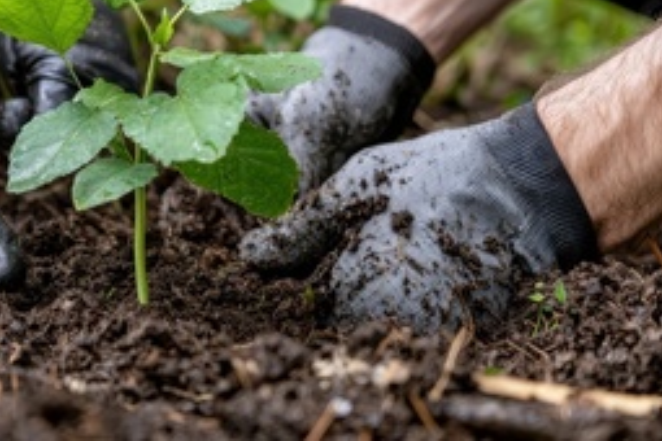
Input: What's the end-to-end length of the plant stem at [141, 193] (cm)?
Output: 13 cm.
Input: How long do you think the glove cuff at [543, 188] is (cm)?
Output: 8 cm.
